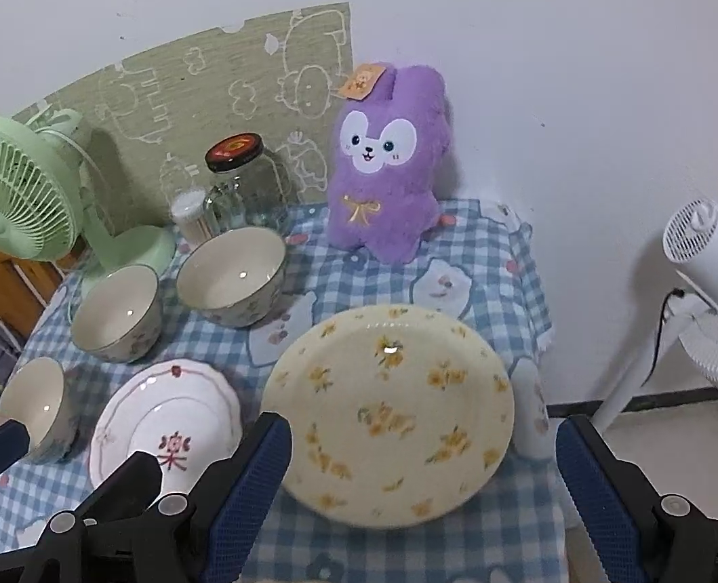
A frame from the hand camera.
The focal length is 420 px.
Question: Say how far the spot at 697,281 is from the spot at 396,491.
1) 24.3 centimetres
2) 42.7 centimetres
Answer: 2

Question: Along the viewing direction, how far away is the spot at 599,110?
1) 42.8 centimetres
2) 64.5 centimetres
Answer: 1

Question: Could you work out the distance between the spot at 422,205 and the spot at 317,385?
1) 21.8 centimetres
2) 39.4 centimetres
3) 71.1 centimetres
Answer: 1

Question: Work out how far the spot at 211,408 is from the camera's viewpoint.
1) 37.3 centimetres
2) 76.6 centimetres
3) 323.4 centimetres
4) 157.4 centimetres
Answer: 1

